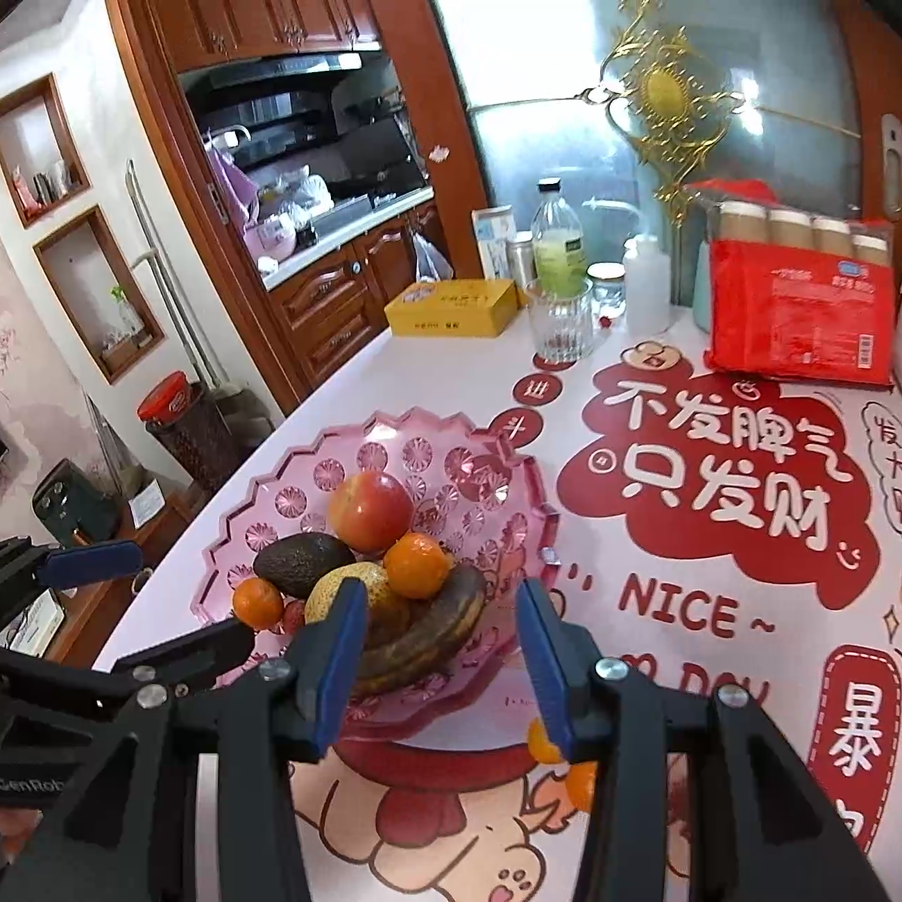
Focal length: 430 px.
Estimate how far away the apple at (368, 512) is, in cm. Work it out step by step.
True span ≈ 6.3 cm
Opposite edges: (341, 539), (399, 482)
Span in pixels = sqrt((399 - 341)^2 + (539 - 482)^2) = 81 px
Depth = focal length * true span / span in pixels = 430 * 6.3 / 81 = 33.4 cm
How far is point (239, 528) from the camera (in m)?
0.339
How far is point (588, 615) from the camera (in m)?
0.277
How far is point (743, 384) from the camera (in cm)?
39.0
